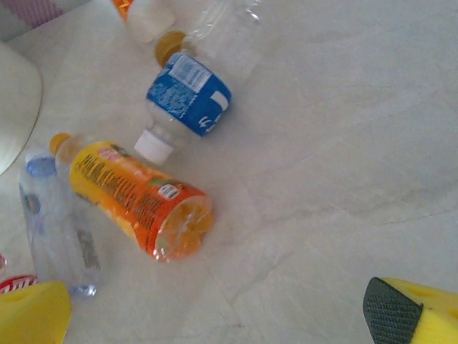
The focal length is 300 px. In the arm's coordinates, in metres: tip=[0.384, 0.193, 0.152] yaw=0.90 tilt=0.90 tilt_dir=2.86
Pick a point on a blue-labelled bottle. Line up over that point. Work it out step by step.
Blue-labelled bottle: pixel (188, 95)
Spot straight below the gripper: (302, 292)
Gap right in the picture ≈ -0.060 m
Gap up in the picture ≈ 0.146 m
Picture right, in the arm's axes = (cos(yaw), sin(yaw)) = (cos(0.90), sin(0.90)) = (0.622, 0.783)
Picture up, in the arm's axes = (-sin(yaw), cos(yaw)) = (-0.783, 0.622)
Move = gap right × picture right + gap up × picture up = -0.060 × (0.622, 0.783) + 0.146 × (-0.783, 0.622) = (-0.152, 0.044) m
Target = tip + move = (0.384, 0.193) + (-0.152, 0.044) = (0.232, 0.237) m
Length of the move = √((-0.152)² + 0.044²) = 0.158 m
Lined up before moving (within 0.02 m)? 0.158 ≥ 0.02, so no
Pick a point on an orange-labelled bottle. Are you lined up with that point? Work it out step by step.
Orange-labelled bottle: pixel (144, 201)
Spot straight below the gripper: (302, 292)
Gap right in the picture ≈ -0.094 m
Gap up in the picture ≈ 0.063 m
Picture right, in the arm's axes = (cos(yaw), sin(yaw)) = (cos(0.90), sin(0.90)) = (0.622, 0.783)
Picture up, in the arm's axes = (-sin(yaw), cos(yaw)) = (-0.783, 0.622)
Move = gap right × picture right + gap up × picture up = -0.094 × (0.622, 0.783) + 0.063 × (-0.783, 0.622) = (-0.108, -0.034) m
Target = tip + move = (0.384, 0.193) + (-0.108, -0.034) = (0.276, 0.159) m
Length of the move = √((-0.108)² + (-0.034)²) = 0.113 m
Lined up (within 0.02 m)? 0.113 ≥ 0.02, so no
